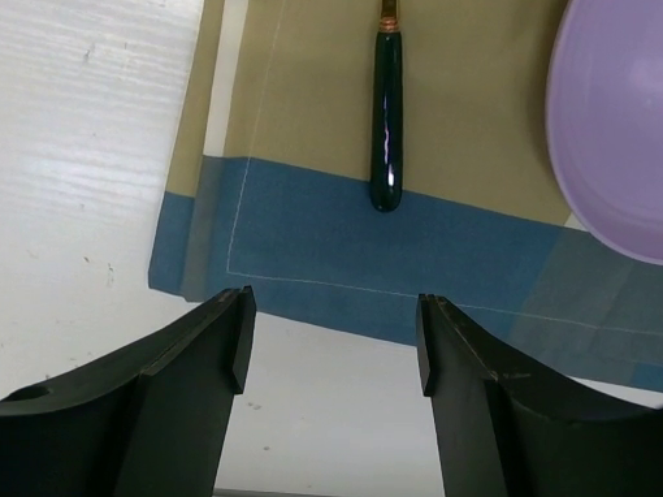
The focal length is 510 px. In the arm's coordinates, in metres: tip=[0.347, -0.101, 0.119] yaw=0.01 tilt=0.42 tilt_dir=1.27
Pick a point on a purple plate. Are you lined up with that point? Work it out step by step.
Purple plate: at (657, 115)
Spot straight below the gripper: (310, 179)
Gap right in the picture ≈ 0.164 m
Gap up in the picture ≈ 0.028 m
Picture right, in the arm's axes = (cos(yaw), sin(yaw)) = (cos(0.01), sin(0.01)) = (1.000, 0.010)
Picture up, in the arm's axes = (-sin(yaw), cos(yaw)) = (-0.010, 1.000)
Move = gap right × picture right + gap up × picture up = 0.164 × (1.000, 0.010) + 0.028 × (-0.010, 1.000) = (0.164, 0.030) m
Goal = tip + move = (0.347, -0.101) + (0.164, 0.030) = (0.511, -0.071) m
Distance to move = √(0.164² + 0.030²) = 0.167 m
Lined up (within 0.02 m)? 0.167 ≥ 0.02, so no
